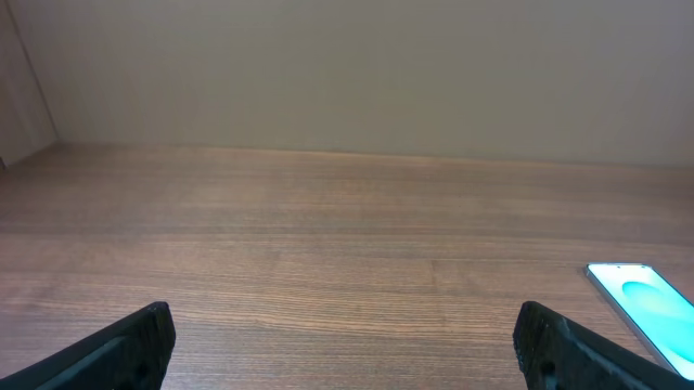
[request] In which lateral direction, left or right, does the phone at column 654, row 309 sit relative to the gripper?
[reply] right
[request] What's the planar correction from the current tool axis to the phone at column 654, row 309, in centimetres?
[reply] 28.6 centimetres right, 16.5 centimetres down
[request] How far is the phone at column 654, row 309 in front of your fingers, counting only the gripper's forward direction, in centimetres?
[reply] 17.5 centimetres
